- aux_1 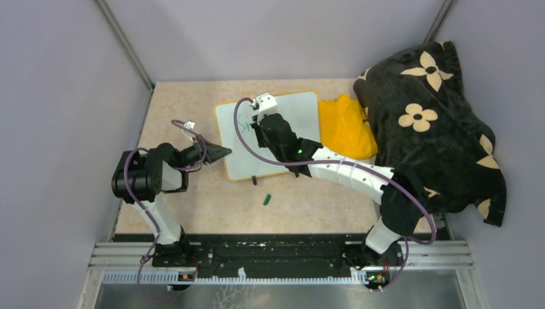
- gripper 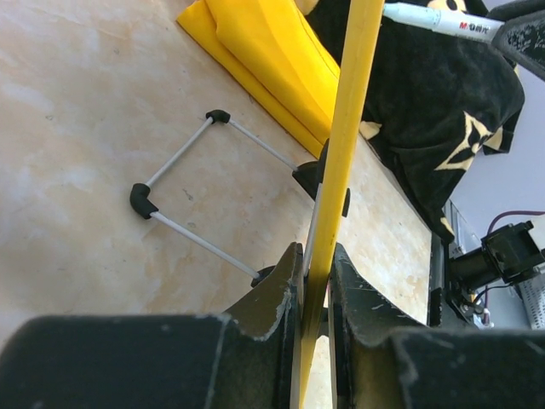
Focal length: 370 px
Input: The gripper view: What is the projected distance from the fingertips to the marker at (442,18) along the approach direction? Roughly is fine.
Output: Approximately 4 inches.
